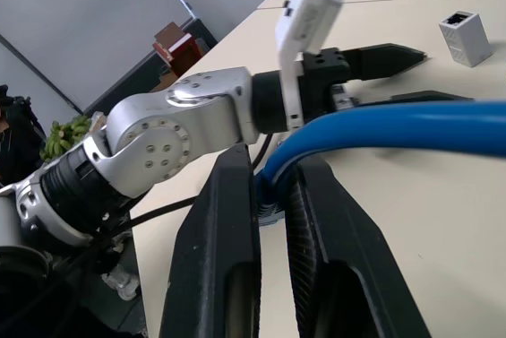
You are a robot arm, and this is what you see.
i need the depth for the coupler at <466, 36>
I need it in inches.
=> Roughly 9.4 inches.
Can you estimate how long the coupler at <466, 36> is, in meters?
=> It's about 0.040 meters long.
